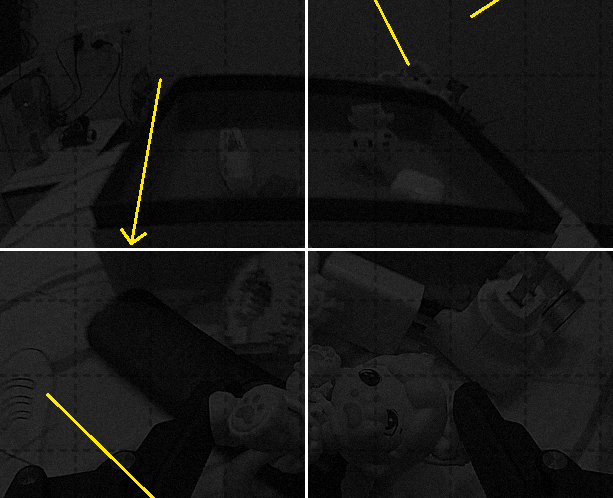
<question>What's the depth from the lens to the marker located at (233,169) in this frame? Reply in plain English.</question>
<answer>I'd say 10.1 inches.</answer>
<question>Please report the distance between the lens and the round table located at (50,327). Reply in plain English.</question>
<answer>The round table located at (50,327) sits about 6.4 inches away.</answer>
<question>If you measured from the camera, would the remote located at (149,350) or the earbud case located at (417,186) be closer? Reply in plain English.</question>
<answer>The remote.</answer>
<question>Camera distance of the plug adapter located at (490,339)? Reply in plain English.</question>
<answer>About 5.9 inches.</answer>
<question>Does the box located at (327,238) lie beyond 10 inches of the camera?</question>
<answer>No</answer>
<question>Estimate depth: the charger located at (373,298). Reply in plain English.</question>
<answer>Approximately 6.3 inches.</answer>
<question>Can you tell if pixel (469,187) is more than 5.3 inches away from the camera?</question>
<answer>Yes</answer>
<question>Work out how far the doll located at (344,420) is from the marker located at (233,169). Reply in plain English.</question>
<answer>It comes to 8.2 inches.</answer>
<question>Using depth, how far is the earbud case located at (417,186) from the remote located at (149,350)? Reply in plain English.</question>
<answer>Somewhere around 8.3 inches.</answer>
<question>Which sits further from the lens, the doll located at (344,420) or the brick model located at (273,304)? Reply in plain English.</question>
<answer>Probably the brick model.</answer>
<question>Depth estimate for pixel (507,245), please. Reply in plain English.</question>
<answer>Estimated at 7.9 inches.</answer>
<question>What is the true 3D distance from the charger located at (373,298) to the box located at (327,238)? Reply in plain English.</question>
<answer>It comes to 1.6 inches.</answer>
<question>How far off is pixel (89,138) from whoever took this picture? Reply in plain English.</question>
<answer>The camera is 35.2 inches from pixel (89,138).</answer>
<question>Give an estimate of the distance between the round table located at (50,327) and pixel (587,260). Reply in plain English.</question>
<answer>I'd say 16.2 inches.</answer>
